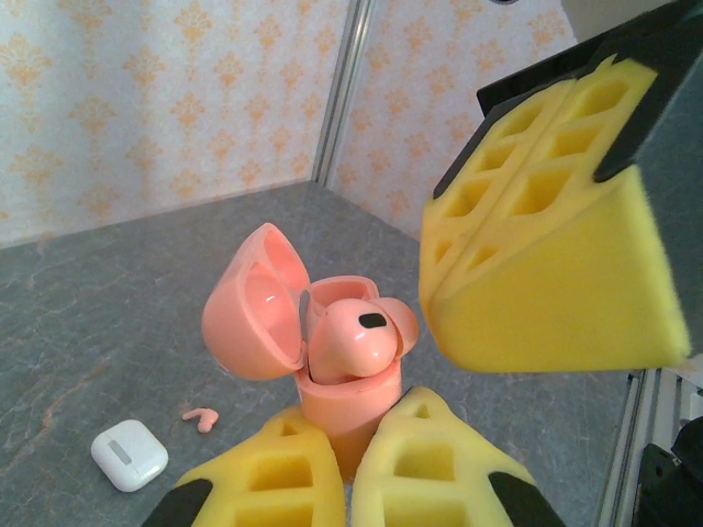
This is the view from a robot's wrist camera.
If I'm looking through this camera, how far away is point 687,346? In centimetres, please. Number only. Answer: 6.7
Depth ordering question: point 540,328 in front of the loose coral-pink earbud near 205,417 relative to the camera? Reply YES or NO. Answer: YES
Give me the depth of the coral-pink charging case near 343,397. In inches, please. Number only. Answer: 3.0
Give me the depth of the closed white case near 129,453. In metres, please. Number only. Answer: 0.351
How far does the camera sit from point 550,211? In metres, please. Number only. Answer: 0.068
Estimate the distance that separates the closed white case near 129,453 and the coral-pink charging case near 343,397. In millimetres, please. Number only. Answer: 352
